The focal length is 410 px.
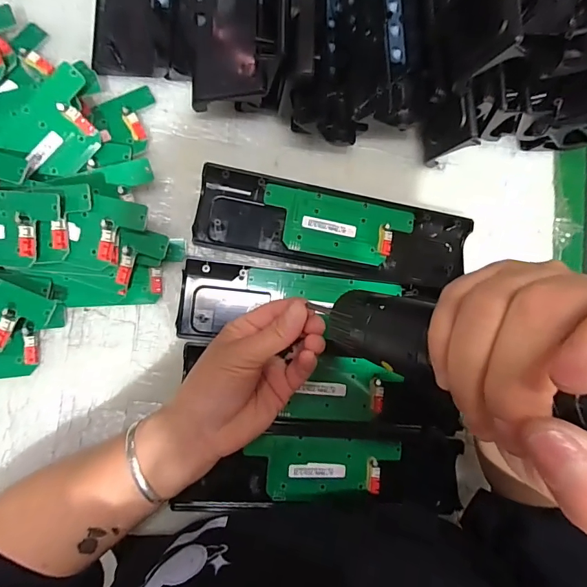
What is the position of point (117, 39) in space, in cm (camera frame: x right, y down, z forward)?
(-15.1, -21.9, 35.3)

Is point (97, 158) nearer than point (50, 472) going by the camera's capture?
No

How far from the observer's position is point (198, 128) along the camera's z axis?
365mm

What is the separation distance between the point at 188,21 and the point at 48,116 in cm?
14.0

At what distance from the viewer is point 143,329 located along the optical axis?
1.143ft

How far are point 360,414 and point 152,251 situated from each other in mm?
223

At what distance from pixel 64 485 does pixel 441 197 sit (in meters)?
0.39

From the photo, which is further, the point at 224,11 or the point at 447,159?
the point at 447,159

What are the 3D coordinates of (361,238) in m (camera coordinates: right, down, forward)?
(0.061, -0.049, 0.371)

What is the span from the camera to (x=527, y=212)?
0.41 metres

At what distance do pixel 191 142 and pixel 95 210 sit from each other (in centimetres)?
11.0

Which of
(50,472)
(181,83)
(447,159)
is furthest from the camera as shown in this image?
(447,159)

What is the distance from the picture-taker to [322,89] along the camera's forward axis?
0.36 metres

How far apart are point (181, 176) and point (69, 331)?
0.531ft

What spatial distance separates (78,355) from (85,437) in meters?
0.07

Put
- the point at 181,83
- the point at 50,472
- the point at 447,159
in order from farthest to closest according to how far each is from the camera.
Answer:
1. the point at 447,159
2. the point at 181,83
3. the point at 50,472

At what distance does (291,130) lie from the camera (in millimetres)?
380

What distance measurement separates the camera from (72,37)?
1.146ft

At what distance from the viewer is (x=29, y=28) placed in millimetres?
345

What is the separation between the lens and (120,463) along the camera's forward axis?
266 mm

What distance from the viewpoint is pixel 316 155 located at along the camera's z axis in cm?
38.3

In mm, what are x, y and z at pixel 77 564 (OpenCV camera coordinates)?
(-146, 183, 278)
